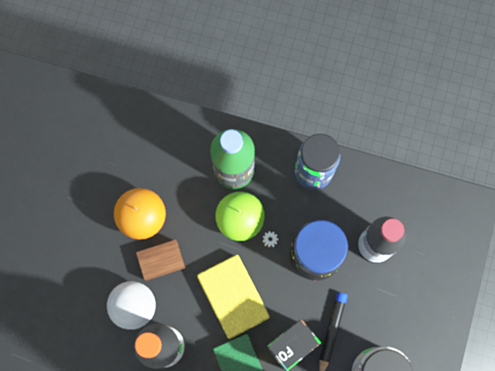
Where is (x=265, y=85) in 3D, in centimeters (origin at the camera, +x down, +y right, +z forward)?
(-25.1, 4.6, 196.6)

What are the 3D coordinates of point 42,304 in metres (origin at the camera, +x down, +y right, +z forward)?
(0.185, -0.318, 1.219)

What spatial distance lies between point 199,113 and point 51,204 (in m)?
0.280

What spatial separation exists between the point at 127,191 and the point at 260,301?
277 millimetres

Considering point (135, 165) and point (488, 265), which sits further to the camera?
point (488, 265)

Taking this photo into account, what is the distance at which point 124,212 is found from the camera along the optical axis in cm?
118.0

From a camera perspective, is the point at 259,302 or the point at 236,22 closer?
the point at 259,302

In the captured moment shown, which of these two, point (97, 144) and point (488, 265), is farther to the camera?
point (488, 265)

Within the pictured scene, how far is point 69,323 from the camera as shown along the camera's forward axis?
47.75 inches

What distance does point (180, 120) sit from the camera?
4.204ft

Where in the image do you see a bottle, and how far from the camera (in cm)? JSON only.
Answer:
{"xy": [233, 158], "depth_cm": 111.7}

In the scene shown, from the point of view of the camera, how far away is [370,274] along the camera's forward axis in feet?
4.028

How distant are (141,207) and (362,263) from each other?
355 millimetres

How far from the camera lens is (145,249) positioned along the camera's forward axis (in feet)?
4.058

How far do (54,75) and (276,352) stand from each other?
1.913ft

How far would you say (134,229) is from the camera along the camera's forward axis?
118.1cm

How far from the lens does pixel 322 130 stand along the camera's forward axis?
1.941 meters

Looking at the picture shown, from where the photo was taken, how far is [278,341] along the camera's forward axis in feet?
3.666

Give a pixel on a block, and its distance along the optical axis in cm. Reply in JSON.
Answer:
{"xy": [160, 260], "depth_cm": 121.1}
